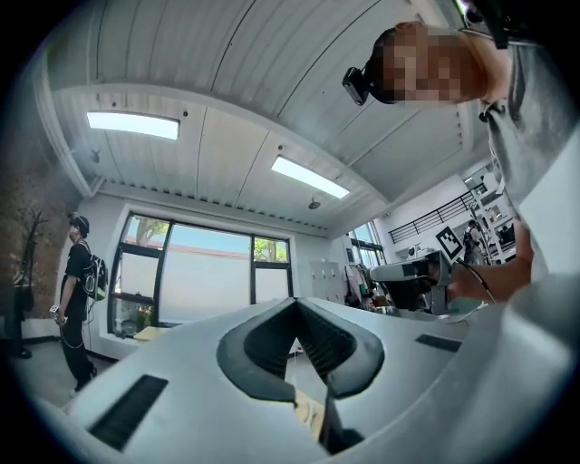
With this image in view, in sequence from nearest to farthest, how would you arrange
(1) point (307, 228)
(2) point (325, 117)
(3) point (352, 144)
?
(2) point (325, 117) < (3) point (352, 144) < (1) point (307, 228)

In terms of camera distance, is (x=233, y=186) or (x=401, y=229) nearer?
(x=233, y=186)

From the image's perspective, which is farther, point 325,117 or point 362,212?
point 362,212

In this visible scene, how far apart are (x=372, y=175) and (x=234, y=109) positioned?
2.190 m

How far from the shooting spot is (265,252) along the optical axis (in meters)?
3.095

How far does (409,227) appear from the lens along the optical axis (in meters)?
6.355

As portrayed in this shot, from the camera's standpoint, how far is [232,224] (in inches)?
102.46

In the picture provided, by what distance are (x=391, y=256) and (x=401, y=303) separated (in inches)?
333.79

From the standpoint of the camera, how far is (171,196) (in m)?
1.963

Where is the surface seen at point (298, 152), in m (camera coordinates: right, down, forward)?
(0.084, -1.025, 1.643)

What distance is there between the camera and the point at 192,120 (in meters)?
1.043

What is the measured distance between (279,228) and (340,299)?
209.0 centimetres

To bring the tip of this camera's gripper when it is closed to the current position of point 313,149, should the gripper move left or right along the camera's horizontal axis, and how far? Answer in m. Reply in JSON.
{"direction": "right", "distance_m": 0.229}

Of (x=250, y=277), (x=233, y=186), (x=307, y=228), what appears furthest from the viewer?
(x=307, y=228)

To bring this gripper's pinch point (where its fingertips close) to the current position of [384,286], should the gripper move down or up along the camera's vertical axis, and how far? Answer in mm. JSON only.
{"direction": "down", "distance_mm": 58}

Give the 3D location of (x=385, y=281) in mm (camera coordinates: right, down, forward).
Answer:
(165, 89, 206)

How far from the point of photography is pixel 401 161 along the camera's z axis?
5.692ft

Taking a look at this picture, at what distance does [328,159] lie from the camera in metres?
1.544

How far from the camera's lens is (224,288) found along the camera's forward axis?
234.3 cm

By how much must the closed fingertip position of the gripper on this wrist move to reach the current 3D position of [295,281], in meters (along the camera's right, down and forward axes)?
(0.074, 1.067, 2.809)

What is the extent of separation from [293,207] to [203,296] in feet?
8.038

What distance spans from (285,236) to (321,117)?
2.602 metres

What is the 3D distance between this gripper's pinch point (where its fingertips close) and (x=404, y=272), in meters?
0.198

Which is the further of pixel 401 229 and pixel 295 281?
pixel 401 229

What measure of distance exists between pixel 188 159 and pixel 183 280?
1.999m

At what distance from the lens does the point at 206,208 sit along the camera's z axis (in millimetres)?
2285

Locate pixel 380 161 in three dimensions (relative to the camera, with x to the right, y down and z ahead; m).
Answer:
(1.365, -1.077, 1.778)
